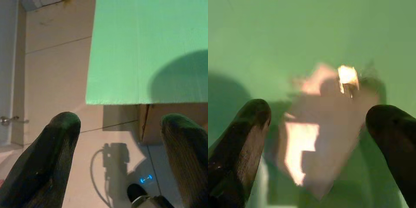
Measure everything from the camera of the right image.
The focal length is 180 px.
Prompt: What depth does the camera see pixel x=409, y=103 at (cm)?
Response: 11.8 centimetres

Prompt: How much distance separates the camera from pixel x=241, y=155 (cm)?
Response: 6.3 centimetres

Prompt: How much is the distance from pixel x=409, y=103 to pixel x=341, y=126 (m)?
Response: 0.048 metres

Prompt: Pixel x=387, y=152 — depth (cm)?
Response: 8.4 centimetres

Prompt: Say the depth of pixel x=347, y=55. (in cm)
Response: 12.6 centimetres

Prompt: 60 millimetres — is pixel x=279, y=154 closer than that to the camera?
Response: Nope

